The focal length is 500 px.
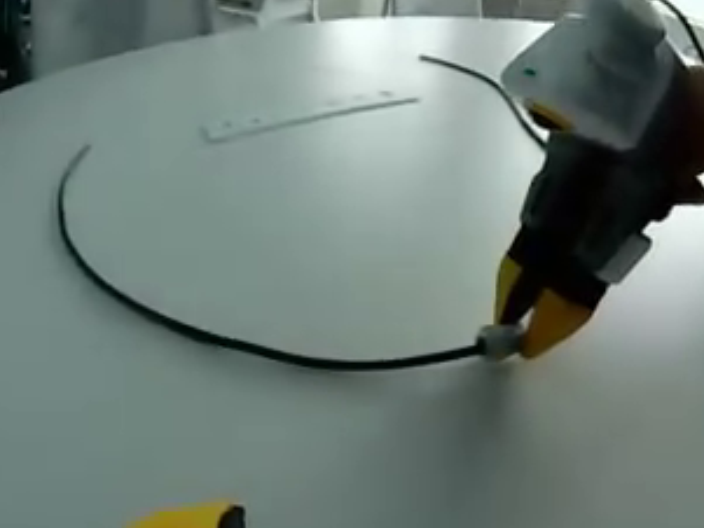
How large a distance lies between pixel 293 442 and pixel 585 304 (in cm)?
16.9

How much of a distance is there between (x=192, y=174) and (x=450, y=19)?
1.141 m

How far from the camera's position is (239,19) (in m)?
2.820

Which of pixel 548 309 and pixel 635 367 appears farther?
pixel 635 367

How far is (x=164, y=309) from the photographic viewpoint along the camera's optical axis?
318mm

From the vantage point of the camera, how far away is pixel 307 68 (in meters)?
0.772

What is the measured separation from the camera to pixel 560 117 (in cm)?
20.2

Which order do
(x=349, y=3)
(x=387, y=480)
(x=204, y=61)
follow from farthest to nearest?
(x=349, y=3)
(x=204, y=61)
(x=387, y=480)

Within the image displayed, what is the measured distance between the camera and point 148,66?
0.816 meters

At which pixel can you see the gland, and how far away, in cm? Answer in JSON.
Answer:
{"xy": [497, 339], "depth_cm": 26.9}

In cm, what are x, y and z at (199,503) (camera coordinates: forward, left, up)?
(21.2, 8.0, -11.0)

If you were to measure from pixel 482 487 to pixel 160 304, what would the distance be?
0.235 m

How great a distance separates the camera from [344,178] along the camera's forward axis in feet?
1.517

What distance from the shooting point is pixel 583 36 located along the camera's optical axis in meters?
0.180

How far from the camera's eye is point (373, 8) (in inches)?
143.13

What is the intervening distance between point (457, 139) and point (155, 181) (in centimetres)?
33.7

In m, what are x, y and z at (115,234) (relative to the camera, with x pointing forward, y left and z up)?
(0.388, 0.205, 0.026)

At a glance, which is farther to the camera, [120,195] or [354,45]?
[354,45]
